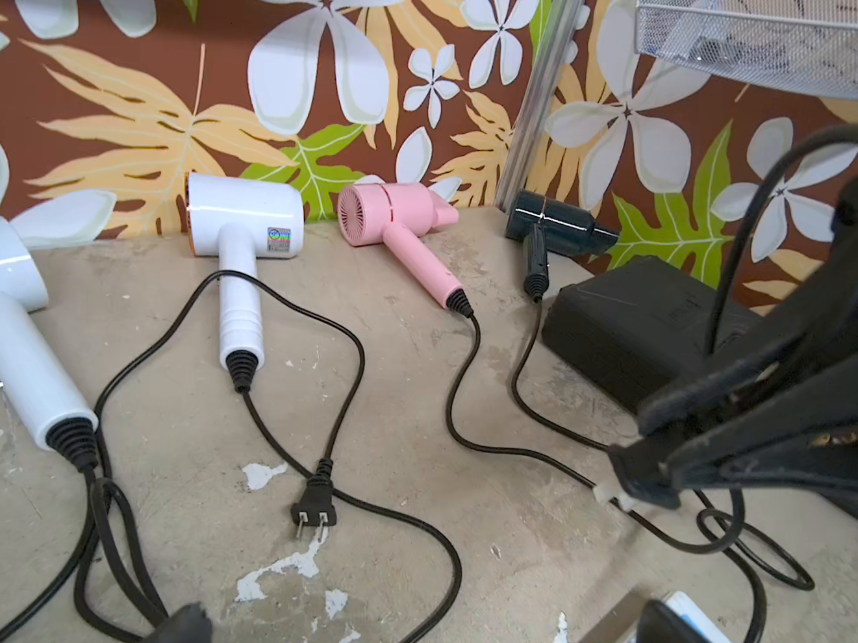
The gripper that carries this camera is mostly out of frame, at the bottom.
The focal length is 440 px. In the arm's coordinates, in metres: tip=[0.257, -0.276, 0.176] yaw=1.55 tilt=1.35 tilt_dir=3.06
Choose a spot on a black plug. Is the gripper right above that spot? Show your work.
Black plug: pixel (312, 510)
Spot straight below the gripper: below the picture
Error right in the picture ≈ -0.039 m
Error up in the picture ≈ 0.122 m
Picture right, in the arm's axes = (cos(yaw), sin(yaw)) = (cos(1.55), sin(1.55)) = (0.021, 1.000)
Picture up, in the arm's axes = (-sin(yaw), cos(yaw)) = (-1.000, 0.021)
Move = error right × picture right + error up × picture up = -0.039 × (0.021, 1.000) + 0.122 × (-1.000, 0.021) = (-0.123, -0.036) m
New position = tip + move = (0.257, -0.276) + (-0.123, -0.036) = (0.134, -0.312) m
Length of the move = √((-0.123)² + (-0.036)²) = 0.128 m
Lined up (within 0.02 m)? 0.128 ≥ 0.02, so no
